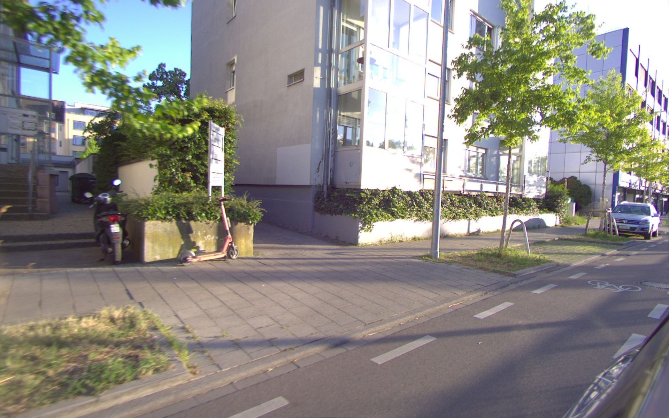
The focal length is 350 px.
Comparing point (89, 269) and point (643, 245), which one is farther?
point (643, 245)

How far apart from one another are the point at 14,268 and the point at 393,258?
662 centimetres

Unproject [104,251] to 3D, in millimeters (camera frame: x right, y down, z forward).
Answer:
(-3827, 760, 5867)

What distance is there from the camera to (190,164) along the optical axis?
27.0 ft

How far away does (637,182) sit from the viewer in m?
38.2

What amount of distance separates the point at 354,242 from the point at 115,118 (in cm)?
992

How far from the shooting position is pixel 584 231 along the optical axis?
53.5 feet

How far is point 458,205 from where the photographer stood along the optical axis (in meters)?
12.9

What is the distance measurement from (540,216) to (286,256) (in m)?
15.4

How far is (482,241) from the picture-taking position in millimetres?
10952

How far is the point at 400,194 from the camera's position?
10911mm

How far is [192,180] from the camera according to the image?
9161 millimetres

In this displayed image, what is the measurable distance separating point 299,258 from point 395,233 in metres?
4.02

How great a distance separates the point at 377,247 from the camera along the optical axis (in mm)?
8955

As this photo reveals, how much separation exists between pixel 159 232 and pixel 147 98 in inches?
159

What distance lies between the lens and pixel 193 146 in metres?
8.15

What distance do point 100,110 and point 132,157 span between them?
8.53 ft

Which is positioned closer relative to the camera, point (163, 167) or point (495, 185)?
point (163, 167)

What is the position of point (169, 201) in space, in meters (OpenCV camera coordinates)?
(-2.92, -0.06, 6.30)

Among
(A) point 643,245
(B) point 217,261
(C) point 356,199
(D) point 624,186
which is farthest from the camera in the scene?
(D) point 624,186

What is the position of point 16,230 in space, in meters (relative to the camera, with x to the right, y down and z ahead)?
(-6.38, 0.50, 7.03)

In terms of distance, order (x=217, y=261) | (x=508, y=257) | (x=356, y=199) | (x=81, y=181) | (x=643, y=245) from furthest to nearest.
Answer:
1. (x=81, y=181)
2. (x=643, y=245)
3. (x=356, y=199)
4. (x=508, y=257)
5. (x=217, y=261)

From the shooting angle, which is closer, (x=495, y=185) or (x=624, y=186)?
(x=495, y=185)
